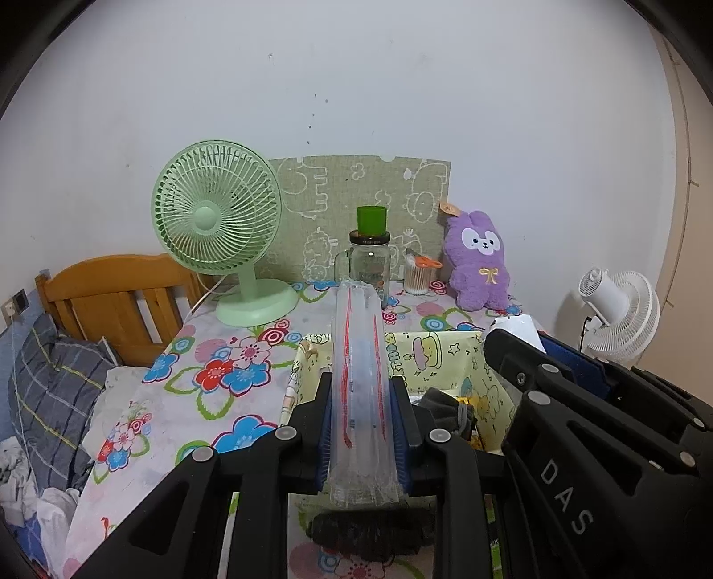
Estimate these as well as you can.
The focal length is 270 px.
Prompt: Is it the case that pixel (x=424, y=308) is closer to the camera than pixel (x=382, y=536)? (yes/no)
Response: no

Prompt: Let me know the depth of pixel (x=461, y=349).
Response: 11.1 in

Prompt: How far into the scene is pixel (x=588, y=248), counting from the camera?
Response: 23.7 in

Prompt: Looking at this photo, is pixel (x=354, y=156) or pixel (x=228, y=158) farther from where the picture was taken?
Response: pixel (x=354, y=156)

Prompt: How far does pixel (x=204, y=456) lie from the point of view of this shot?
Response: 2.4 in

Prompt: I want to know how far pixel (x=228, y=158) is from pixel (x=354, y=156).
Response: 11.1 in

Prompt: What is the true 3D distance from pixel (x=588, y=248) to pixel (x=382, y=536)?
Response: 35.0 in

